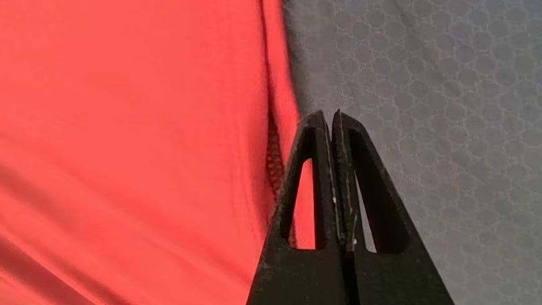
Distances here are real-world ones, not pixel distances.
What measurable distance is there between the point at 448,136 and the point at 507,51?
1.57 inches

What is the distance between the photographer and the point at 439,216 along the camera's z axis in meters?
0.175

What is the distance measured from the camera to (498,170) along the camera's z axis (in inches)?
6.36

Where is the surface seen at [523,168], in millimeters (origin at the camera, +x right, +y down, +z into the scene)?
(101, 7, 158)

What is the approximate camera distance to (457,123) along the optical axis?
165 millimetres

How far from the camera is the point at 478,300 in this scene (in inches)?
7.03

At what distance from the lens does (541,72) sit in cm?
14.9

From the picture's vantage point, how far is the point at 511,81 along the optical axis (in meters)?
0.153

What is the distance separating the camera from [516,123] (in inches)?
6.12

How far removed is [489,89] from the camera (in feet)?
0.515

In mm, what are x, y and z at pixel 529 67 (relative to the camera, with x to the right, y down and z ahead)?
(100, -33, 150)

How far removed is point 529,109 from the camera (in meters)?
0.152

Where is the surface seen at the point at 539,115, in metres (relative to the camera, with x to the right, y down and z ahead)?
(0.104, -0.014, 0.152)
